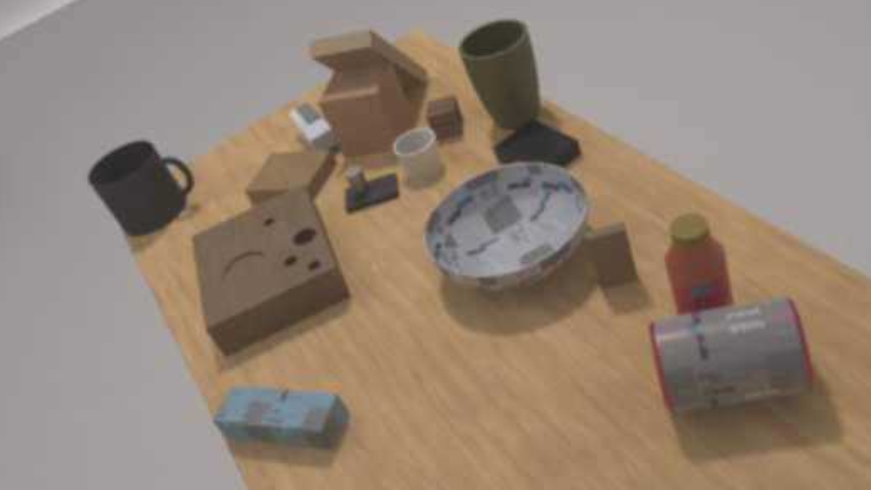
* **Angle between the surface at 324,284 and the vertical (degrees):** 1°
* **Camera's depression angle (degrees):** 38°
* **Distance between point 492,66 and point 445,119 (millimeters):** 114 mm
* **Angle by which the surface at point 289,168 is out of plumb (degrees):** 90°
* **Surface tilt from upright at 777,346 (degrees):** 50°
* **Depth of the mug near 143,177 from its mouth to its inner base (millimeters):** 80 mm
